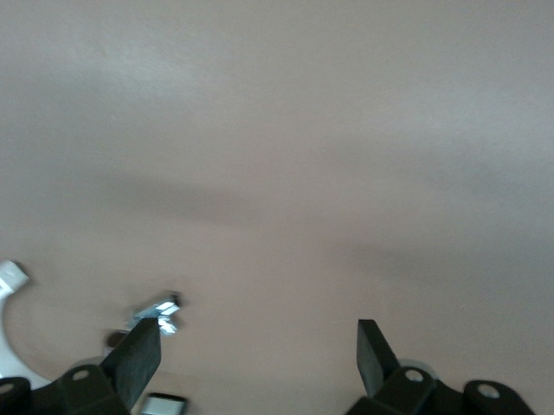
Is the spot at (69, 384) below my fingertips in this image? Yes.
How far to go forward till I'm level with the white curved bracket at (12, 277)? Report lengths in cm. The white curved bracket at (12, 277) is 19.1cm ahead.
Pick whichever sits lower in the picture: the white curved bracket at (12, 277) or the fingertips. The fingertips are lower in the picture.
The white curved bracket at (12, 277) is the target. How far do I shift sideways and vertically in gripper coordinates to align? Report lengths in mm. It's 277mm to the left and 26mm down.
